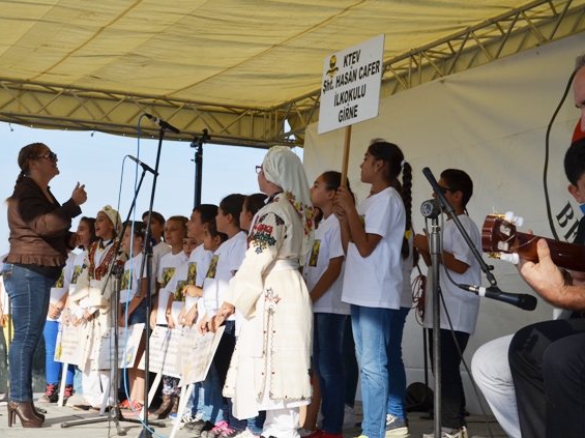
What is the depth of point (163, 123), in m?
4.531
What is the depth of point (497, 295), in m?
2.609
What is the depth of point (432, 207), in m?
2.896
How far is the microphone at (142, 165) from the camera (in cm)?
468.0
